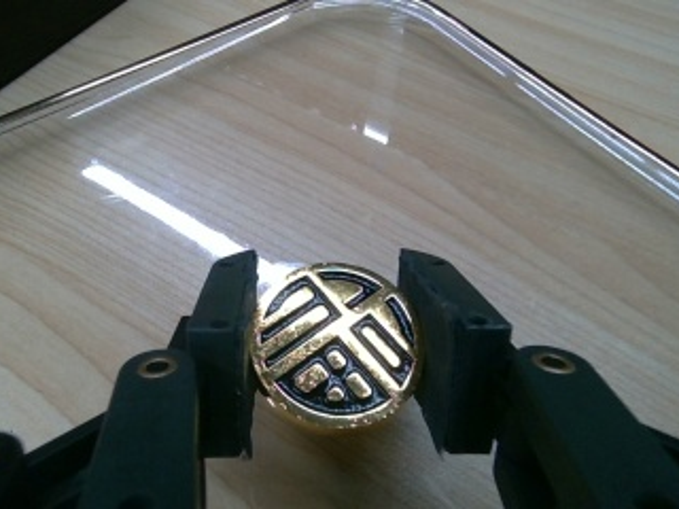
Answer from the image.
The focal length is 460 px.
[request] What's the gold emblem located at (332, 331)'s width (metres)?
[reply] 0.029 m.
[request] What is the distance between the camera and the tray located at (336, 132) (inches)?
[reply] 6.3 in.
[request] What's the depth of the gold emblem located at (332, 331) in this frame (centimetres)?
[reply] 8.2 cm.
